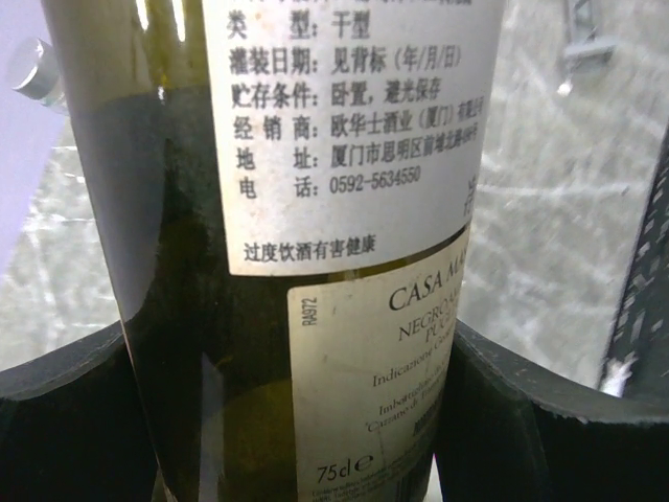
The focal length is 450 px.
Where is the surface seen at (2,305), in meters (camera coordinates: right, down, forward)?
(-0.454, 0.075, 0.599)

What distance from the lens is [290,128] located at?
0.05m

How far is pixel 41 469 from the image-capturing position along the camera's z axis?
0.07m

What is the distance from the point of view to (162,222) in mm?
63

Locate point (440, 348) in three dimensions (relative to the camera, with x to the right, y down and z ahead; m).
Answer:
(0.020, 0.019, 0.087)

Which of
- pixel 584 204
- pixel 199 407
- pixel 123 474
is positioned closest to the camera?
pixel 199 407

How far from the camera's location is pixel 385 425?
0.08 meters

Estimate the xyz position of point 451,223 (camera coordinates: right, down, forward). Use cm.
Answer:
(1.8, -0.4, 7.2)

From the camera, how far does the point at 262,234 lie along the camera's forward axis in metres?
0.06

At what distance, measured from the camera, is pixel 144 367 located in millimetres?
83

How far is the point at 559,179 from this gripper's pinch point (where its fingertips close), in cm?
28.0

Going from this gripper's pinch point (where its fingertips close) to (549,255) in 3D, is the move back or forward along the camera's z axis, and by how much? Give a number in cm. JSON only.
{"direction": "forward", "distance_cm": 19.0}

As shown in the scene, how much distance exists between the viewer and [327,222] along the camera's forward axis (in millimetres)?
60

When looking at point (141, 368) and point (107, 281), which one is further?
point (107, 281)

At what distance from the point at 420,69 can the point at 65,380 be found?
7.7 cm

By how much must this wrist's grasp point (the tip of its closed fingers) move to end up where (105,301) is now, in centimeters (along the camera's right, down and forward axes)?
(-25.9, 4.1, 37.0)

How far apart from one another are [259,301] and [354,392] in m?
0.02

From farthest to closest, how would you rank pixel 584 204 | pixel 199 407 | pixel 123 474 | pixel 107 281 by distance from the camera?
pixel 107 281 → pixel 584 204 → pixel 123 474 → pixel 199 407

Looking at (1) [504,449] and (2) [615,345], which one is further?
(2) [615,345]

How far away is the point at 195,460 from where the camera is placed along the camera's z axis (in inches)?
3.25

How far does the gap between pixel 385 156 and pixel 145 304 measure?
45 mm

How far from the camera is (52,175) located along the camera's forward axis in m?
0.62

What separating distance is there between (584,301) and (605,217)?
6.4 centimetres

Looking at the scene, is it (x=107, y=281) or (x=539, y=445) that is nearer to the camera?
(x=539, y=445)

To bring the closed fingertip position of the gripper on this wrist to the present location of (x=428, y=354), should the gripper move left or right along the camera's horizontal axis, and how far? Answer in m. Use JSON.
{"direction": "right", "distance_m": 0.027}

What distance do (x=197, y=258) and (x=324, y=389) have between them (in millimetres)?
29

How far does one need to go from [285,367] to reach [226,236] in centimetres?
2.3
